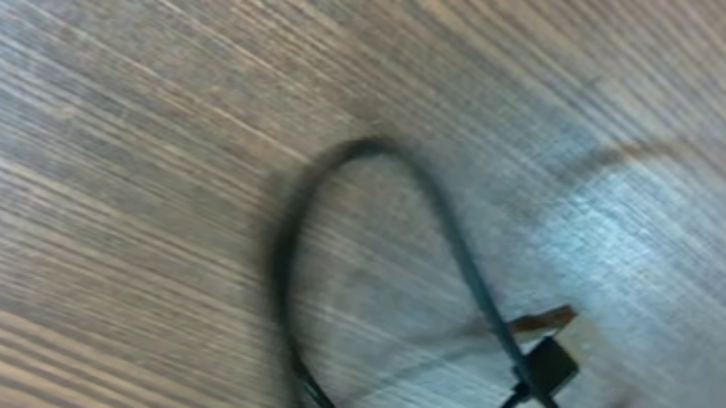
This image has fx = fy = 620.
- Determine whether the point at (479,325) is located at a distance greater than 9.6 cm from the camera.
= yes
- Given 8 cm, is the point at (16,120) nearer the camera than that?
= no
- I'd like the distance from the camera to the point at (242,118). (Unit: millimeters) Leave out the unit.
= 148
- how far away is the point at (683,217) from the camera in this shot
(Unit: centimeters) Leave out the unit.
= 18.6
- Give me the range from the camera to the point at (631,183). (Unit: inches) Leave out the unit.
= 7.0
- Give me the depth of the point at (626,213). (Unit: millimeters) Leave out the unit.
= 181
